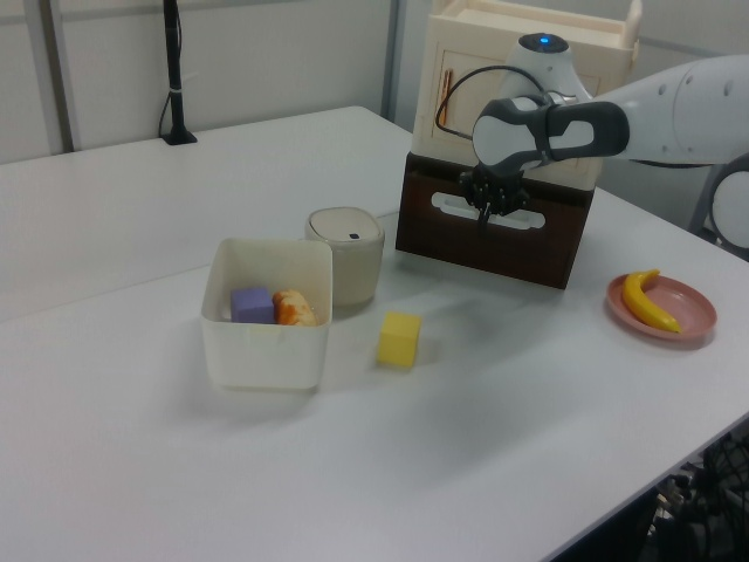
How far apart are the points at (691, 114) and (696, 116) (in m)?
0.007
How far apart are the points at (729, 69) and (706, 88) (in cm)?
2.5
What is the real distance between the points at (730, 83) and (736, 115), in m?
0.032
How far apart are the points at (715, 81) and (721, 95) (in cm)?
1.9
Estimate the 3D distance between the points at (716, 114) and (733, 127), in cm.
2.0
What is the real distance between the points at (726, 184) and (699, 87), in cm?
12.9
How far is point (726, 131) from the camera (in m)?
0.685
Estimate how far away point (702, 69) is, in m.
0.715
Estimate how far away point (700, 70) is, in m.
0.716
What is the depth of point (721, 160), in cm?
72.4
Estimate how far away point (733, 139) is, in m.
0.685
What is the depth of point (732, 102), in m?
0.672
